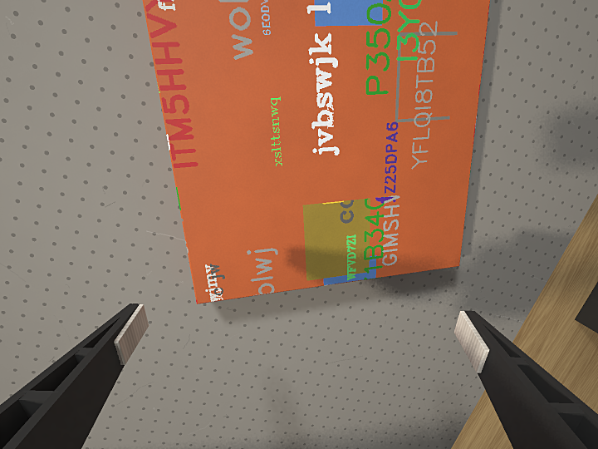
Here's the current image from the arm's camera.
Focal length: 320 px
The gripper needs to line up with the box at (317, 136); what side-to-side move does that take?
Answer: Roughly 7 millimetres right for the box.
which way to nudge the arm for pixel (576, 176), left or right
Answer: Right, judging by the image.
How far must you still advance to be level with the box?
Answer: About 82 millimetres along the axis.
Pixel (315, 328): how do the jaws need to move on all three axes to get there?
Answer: Go 9 millimetres right, 88 millimetres down and 87 millimetres forward.
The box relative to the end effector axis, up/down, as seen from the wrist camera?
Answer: Shift 45 millimetres up to line up.
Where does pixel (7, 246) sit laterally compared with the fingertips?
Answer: Estimate: 159 millimetres left.
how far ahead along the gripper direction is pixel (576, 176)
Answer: I'd say 139 millimetres.
